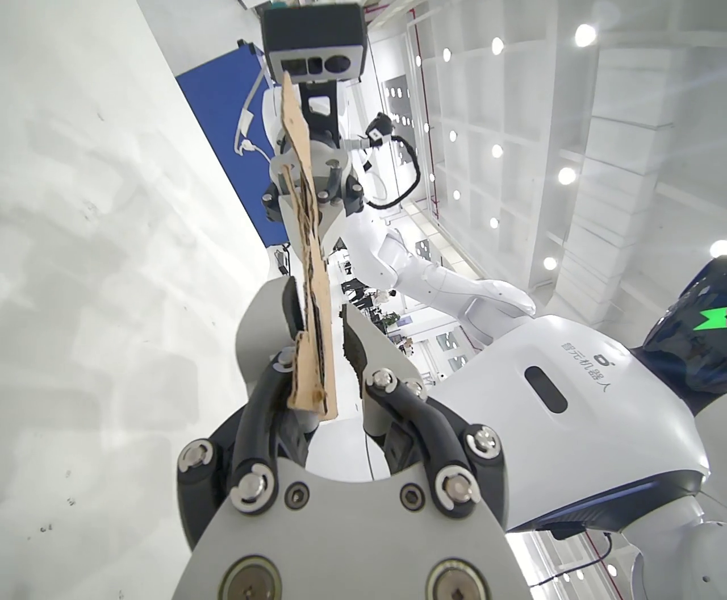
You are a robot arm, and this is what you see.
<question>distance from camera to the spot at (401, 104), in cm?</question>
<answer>About 718.9 cm.</answer>
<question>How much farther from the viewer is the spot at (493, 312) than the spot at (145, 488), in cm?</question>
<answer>About 32.5 cm.</answer>
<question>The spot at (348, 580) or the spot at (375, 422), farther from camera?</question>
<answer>The spot at (375, 422).</answer>
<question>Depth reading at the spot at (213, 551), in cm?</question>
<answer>About 4.9 cm.</answer>
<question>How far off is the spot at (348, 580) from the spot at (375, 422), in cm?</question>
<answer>About 4.8 cm.</answer>
